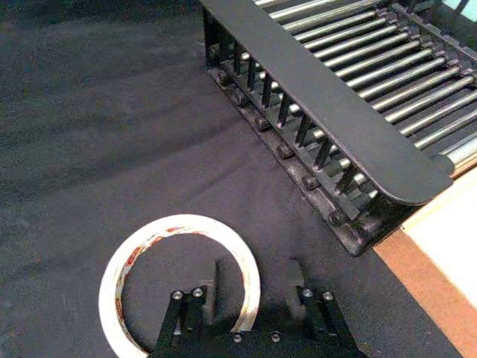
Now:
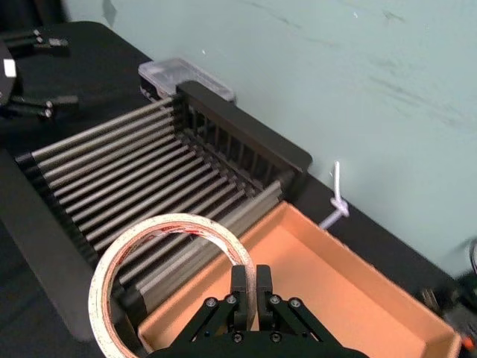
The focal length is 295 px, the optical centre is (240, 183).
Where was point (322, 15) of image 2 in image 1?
out of view
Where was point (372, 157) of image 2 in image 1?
out of view
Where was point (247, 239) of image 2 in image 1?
out of view
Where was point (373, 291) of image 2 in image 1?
out of view
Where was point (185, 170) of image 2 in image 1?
[398, 51]
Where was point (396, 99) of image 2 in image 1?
out of view
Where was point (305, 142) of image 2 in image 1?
out of view
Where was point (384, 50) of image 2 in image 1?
out of view
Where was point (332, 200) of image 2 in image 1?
out of view
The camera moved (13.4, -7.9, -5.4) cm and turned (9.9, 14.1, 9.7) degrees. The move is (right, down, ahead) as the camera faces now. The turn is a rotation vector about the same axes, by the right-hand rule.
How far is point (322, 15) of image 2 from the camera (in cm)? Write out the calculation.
Match in image 1: out of view, so can't triangulate
Depth ≈ 32.4 cm
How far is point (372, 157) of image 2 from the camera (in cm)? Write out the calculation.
Match in image 1: out of view, so can't triangulate
Depth ≈ 35.9 cm
